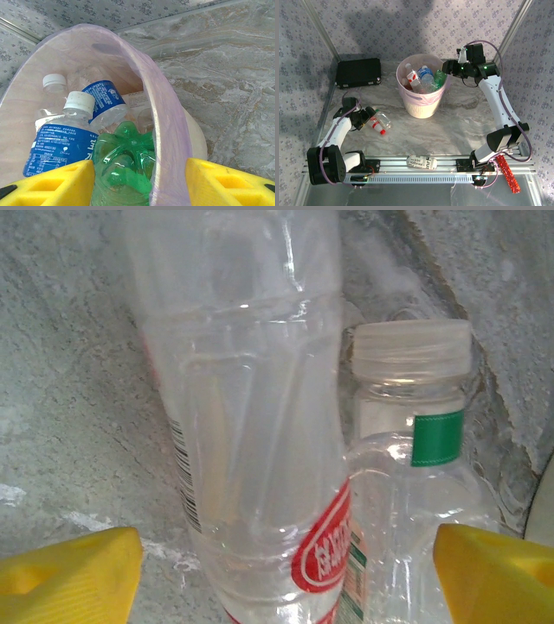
i need the depth for the surface at [353, 577]
[a] 4.3cm [b] 12.5cm [c] 2.5cm [d] 7.3cm
b
How far from the camera would you say the surface at [47, 332] is?
[a] 6.7cm [b] 15.5cm [c] 10.2cm [d] 4.4cm
c
Taking 4.1cm as the threshold, is the surface at [215, 483] beyond it from the camera?
[a] No [b] Yes
b
What depth does the camera see the surface at [286, 518] at?
[a] 9.3cm [b] 2.0cm [c] 4.3cm
a
